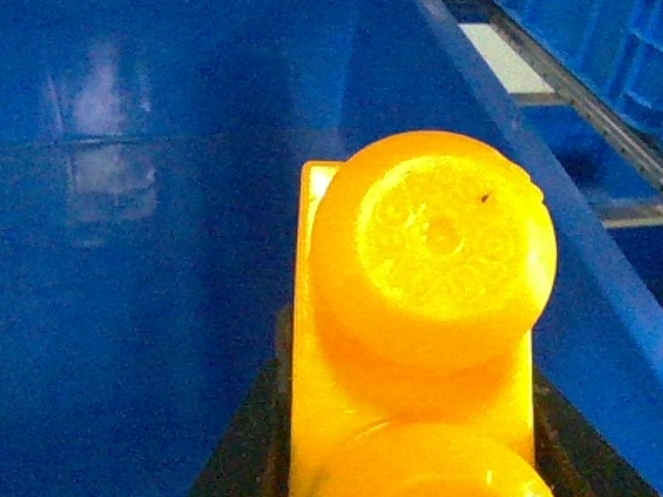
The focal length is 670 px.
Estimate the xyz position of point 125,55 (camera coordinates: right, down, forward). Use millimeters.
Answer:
(-154, -145, 505)

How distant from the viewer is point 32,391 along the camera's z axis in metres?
0.384

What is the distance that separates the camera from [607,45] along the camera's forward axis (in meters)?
0.701

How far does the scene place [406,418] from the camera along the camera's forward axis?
0.075 m

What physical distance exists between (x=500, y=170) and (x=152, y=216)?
44.5 cm

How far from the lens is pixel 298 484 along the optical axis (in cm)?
7.6

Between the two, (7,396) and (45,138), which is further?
(45,138)

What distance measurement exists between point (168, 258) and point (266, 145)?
5.64 inches

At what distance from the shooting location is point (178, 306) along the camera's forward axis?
435 millimetres

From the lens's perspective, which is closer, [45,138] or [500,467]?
[500,467]

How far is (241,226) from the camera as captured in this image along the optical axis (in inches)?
19.38

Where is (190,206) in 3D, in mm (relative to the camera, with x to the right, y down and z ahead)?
(-104, -31, 502)

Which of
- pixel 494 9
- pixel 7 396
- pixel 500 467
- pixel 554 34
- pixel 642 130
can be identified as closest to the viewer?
pixel 500 467

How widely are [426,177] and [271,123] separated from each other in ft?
1.666

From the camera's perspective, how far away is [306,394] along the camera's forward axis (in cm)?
7.7

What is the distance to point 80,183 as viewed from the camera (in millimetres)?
508

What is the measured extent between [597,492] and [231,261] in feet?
1.340

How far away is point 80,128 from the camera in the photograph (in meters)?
0.536

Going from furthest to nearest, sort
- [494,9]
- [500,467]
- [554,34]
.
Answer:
[494,9] > [554,34] > [500,467]

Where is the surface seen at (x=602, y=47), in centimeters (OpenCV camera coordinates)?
(29.0, -21.5, 71.2)

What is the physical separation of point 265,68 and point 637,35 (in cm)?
37.5

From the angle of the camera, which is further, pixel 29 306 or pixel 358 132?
pixel 358 132

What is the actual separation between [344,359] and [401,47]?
1.251ft
